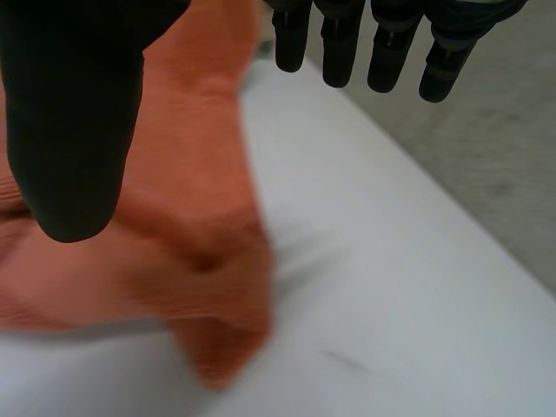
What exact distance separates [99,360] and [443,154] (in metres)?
0.659

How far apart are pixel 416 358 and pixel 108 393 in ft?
0.812

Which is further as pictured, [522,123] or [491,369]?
[522,123]

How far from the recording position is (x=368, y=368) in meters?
0.267

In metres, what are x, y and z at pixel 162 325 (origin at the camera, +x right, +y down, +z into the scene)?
(-0.071, 0.076, 0.217)

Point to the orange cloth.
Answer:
(201, 201)

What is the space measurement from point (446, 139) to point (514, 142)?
10.9cm

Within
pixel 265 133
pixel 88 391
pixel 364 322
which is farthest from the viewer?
pixel 265 133

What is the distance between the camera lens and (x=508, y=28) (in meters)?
0.559

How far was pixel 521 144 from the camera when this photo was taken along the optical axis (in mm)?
575

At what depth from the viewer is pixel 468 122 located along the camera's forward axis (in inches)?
24.46

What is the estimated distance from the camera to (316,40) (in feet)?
2.595

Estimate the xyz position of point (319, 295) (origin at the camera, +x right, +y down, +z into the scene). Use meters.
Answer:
(0.038, 0.077, 0.294)

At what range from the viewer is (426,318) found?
34.7 cm

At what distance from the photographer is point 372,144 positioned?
627 mm

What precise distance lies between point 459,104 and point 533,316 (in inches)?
14.73

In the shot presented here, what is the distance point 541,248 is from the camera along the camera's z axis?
582 mm

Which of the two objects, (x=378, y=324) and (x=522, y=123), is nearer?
(x=378, y=324)
